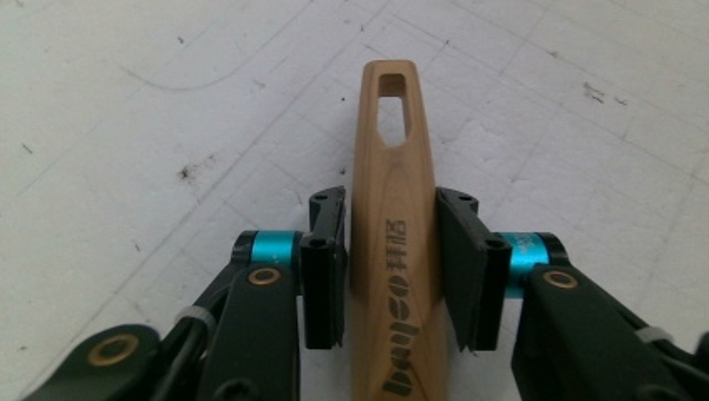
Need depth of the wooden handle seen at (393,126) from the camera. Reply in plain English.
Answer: The camera is 0.119m from the wooden handle seen at (393,126).
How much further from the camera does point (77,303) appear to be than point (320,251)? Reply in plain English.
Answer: Point (77,303) is farther by 0.038m.
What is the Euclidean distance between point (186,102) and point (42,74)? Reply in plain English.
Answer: About 0.059m apart.
